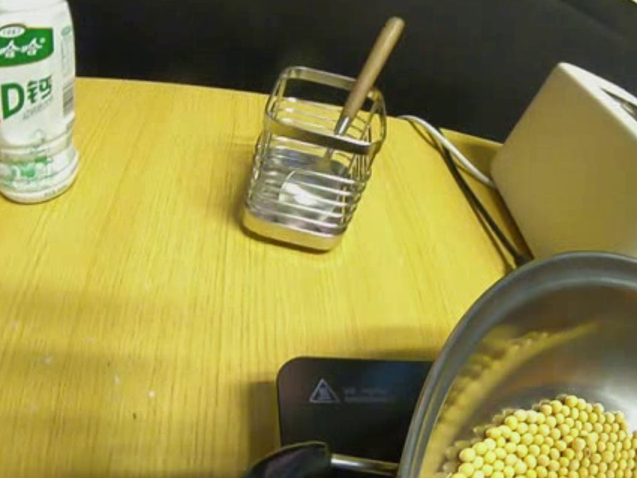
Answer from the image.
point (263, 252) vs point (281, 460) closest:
Point (281, 460).
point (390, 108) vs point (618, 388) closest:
Point (618, 388).
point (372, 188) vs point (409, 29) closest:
Point (372, 188).
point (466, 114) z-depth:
68.1 centimeters.
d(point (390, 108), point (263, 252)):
42.4 centimeters.
